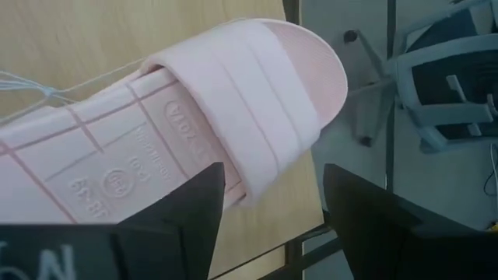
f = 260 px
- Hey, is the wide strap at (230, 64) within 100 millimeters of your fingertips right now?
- yes
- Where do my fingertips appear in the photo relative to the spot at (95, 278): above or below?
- above
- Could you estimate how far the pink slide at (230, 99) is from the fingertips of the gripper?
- about 5.1 centimeters
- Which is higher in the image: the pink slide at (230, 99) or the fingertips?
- the pink slide at (230, 99)
